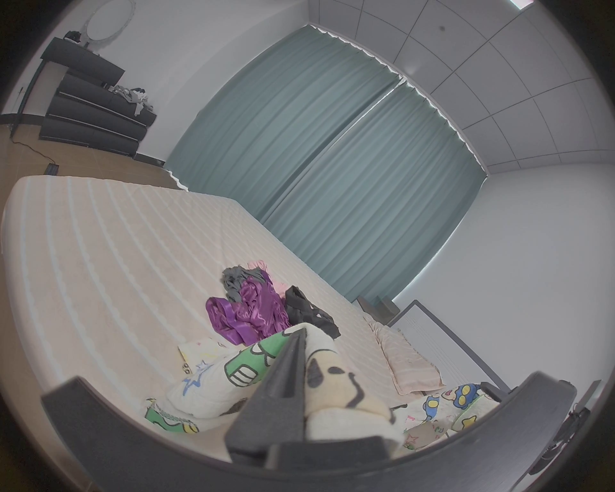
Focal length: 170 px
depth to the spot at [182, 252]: 0.44 m
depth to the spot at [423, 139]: 1.47 m
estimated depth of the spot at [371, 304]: 1.88 m
